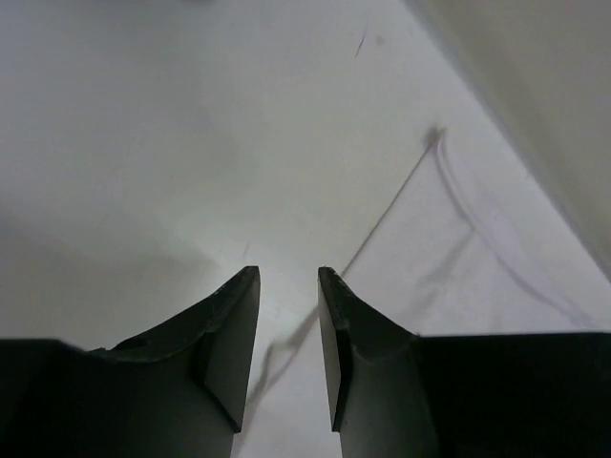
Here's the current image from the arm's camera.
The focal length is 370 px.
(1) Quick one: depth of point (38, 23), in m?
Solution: I'd estimate 0.176 m.
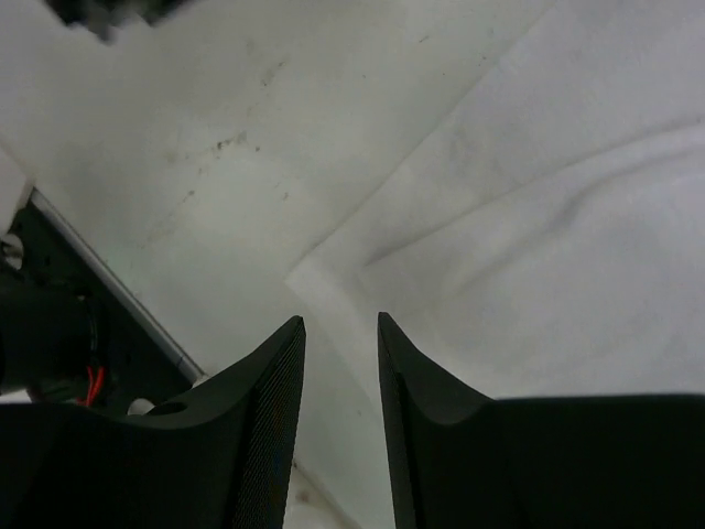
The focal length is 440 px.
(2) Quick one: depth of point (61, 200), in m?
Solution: I'd estimate 0.309 m.
